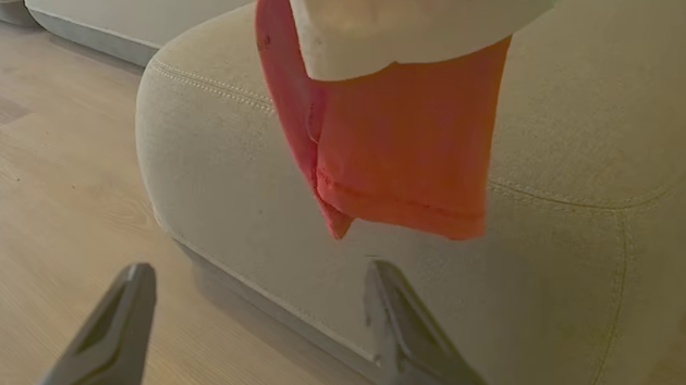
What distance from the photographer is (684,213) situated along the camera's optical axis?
39.6cm

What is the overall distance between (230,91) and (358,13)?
30.9 cm

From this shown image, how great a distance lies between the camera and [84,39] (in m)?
1.40

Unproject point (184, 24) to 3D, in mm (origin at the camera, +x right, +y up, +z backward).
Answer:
(-341, 359, -1120)

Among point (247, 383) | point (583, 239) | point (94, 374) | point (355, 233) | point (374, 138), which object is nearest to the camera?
point (94, 374)

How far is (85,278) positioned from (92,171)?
30.6cm

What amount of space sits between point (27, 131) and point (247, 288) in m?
0.81

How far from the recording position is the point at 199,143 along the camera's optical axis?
1.760ft

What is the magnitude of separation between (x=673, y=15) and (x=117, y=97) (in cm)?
111.1

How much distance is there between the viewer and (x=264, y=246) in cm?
54.1

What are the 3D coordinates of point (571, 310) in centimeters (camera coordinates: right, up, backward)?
(15.3, -8.1, -38.0)

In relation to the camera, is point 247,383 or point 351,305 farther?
point 247,383

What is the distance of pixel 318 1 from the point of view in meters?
0.22

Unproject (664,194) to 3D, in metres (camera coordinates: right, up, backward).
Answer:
(0.216, -0.002, -0.387)

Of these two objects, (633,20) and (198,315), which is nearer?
(633,20)

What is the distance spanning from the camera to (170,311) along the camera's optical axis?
2.334 feet

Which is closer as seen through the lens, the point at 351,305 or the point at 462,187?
the point at 462,187

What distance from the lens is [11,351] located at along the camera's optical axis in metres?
0.65

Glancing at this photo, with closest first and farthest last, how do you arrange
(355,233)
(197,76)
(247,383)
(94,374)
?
(94,374), (355,233), (197,76), (247,383)

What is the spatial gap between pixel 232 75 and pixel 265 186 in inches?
4.51

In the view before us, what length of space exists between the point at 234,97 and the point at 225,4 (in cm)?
60.4

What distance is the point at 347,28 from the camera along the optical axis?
0.730 feet

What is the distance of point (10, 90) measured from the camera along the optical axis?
1289 millimetres
